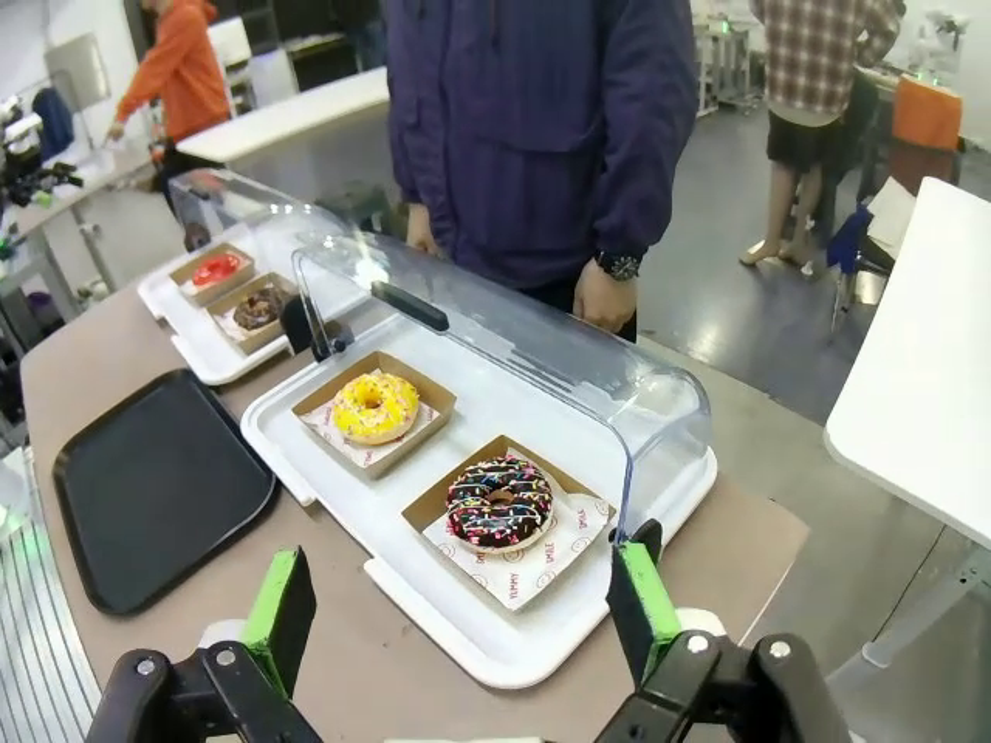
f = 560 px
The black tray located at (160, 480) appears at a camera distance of 578 mm.
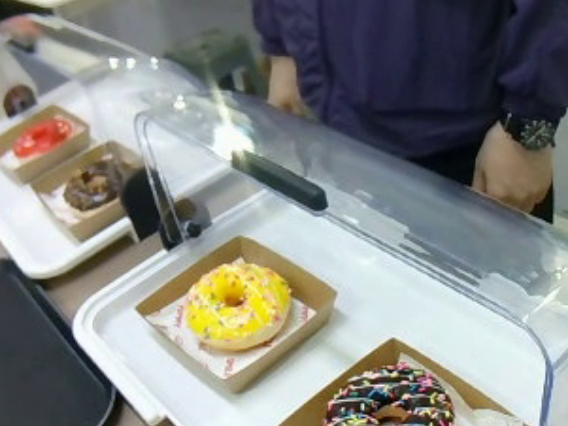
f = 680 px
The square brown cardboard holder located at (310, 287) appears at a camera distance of 604 mm.
